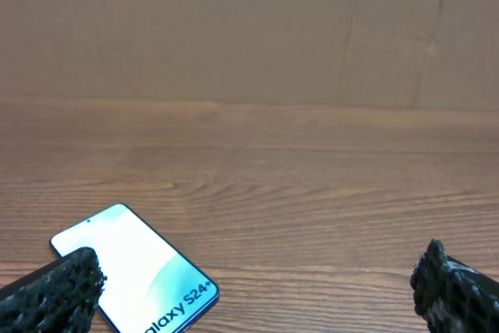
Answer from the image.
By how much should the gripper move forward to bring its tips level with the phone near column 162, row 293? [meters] 0.113 meters
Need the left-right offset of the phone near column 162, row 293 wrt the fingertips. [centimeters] 8.0 centimeters left
